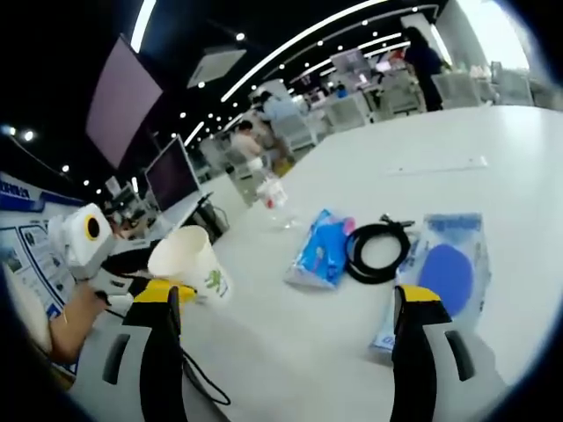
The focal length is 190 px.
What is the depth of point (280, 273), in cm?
32.5
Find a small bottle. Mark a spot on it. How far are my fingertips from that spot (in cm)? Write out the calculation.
Where the fingertips would meet: pixel (300, 283), depth: about 12.8 cm
Small bottle: pixel (270, 192), depth: about 40.1 cm
Ahead = object depth - fingertip depth = 40.1 - 12.8 = 27.3 cm
Right of the fingertips: about -4.3 cm
Down from the fingertips: about -8.6 cm
Total distance = sqrt(ahead^2 + right^2 + down^2) = sqrt(27.3^2 + (-4.3)^2 + (-8.6)^2) = 28.9 cm
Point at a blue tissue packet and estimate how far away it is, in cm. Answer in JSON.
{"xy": [318, 265], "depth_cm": 26.1}
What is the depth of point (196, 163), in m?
4.68
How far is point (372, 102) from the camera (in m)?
2.42
